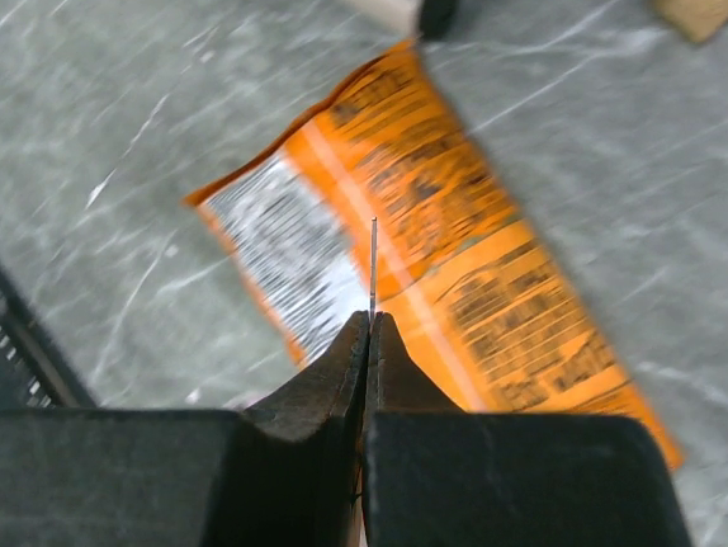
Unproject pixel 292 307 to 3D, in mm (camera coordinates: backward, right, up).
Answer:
(-304, -43, -21)

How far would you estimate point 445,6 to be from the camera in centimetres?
27.3

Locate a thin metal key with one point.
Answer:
[373, 265]

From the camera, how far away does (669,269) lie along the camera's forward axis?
0.255 meters

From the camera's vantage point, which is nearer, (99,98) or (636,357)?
(636,357)

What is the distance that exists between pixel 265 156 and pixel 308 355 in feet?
0.410

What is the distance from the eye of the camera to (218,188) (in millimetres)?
319

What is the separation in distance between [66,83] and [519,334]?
402mm

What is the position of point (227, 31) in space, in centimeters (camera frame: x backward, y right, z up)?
(-35.3, -9.7, 17.2)

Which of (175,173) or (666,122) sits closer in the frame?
(666,122)

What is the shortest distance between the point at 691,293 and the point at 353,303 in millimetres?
181

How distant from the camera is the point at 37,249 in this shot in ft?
1.390

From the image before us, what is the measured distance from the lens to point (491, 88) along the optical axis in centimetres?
28.8

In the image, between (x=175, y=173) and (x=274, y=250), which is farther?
(x=175, y=173)

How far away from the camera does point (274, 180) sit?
0.296m

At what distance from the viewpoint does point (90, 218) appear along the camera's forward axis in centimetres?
40.1

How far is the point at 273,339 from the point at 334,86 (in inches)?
6.79

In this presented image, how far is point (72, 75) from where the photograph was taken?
1.336ft
